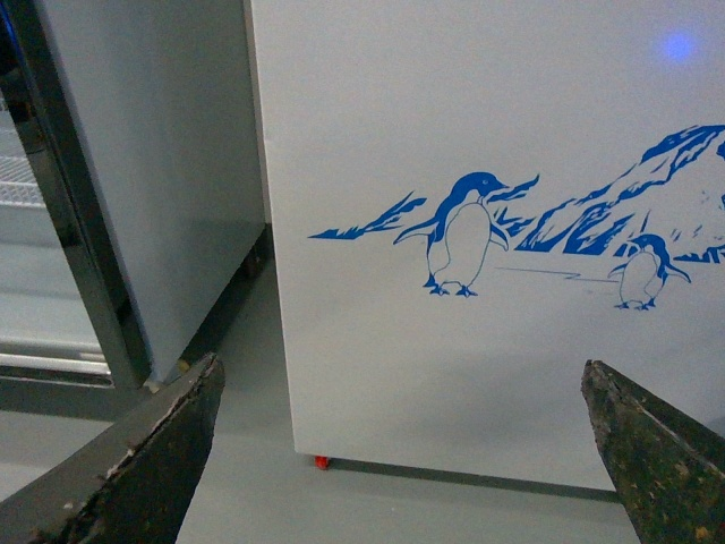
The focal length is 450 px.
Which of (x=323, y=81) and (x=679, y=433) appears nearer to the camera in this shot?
(x=679, y=433)

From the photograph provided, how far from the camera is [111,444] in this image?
70mm

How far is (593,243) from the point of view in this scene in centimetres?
39.2

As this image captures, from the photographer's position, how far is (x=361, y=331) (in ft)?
1.566

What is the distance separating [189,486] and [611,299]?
0.426 metres

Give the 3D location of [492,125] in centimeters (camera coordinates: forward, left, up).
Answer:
(35.1, -10.1, 12.0)

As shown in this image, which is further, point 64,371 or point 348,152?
point 64,371

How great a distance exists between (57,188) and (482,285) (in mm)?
445

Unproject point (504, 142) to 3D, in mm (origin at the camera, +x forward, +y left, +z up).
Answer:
(356, -113, 108)

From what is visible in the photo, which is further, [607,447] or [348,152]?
[348,152]

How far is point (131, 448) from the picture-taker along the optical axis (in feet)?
0.227

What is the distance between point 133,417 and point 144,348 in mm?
624

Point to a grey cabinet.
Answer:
(171,170)

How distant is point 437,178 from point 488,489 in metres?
0.442

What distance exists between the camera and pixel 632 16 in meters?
0.308

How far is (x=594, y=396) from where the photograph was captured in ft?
0.314

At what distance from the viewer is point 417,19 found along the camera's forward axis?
32.3cm

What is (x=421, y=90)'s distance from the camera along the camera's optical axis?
0.345m
